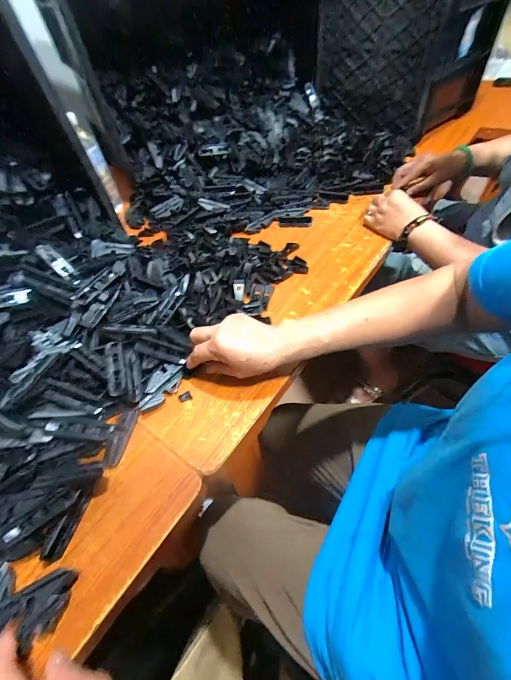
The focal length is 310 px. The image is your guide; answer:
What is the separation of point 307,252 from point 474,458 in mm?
468

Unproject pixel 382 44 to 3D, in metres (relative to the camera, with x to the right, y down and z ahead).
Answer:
(0.339, -0.788, 0.815)

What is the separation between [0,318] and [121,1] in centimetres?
77.3

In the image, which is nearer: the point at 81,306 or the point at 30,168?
the point at 81,306

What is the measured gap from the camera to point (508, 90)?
120.5 cm

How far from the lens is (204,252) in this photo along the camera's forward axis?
22.48 inches

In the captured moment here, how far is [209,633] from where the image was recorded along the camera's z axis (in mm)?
617

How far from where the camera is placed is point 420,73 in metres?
0.837

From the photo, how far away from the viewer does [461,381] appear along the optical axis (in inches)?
32.65

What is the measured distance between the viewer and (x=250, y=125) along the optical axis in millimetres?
832

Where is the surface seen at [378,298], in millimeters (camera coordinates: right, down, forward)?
(150, -51, 376)

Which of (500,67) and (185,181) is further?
(500,67)

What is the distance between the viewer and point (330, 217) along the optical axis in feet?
2.258

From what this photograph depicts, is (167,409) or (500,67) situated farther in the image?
(500,67)

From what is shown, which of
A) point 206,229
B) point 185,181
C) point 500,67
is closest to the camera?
point 206,229

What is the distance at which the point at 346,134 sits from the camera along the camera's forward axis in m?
0.811

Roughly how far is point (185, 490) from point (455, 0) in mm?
1221

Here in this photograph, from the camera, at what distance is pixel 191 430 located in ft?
1.290

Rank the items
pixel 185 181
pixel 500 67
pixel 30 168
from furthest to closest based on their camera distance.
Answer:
pixel 500 67, pixel 185 181, pixel 30 168

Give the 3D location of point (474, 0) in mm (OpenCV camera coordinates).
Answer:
(550, -854, 769)

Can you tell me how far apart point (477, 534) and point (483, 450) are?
5.8 cm

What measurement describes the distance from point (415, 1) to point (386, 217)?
61.6 centimetres

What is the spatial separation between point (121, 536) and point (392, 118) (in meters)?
1.130
